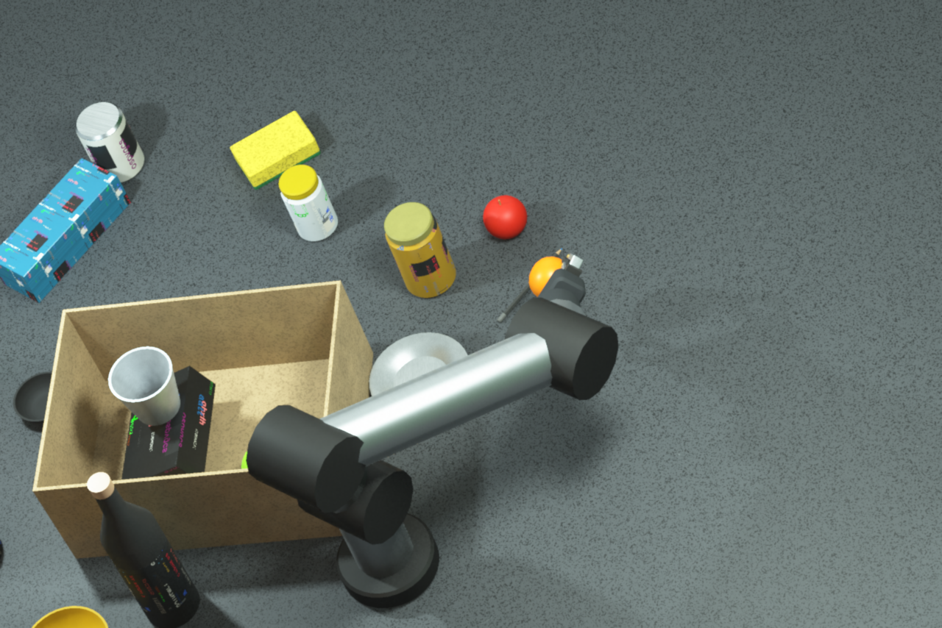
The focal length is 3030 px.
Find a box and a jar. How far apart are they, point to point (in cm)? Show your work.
Box: at (61, 229), depth: about 442.1 cm
Jar: at (307, 203), depth: about 430.5 cm
Difference across the image: about 36.8 cm
Depth difference = 442.1 - 430.5 = 11.6 cm
Total distance = sqrt(difference across the image^2 + depth difference^2) = sqrt(36.8^2 + 11.6^2) = 38.6 cm
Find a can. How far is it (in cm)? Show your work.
Location: (110, 140)
Edge pixels: (90, 105), (128, 179)
Apparent size = sqrt((128 - 90)^2 + (179 - 105)^2) = 83 px
Real size: about 12.5 cm
Distance = focal length * real size / apparent size = 3030 * 12.5 / 83 = 456.3 cm
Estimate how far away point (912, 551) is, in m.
3.83
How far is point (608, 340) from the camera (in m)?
3.87
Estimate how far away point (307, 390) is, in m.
4.21
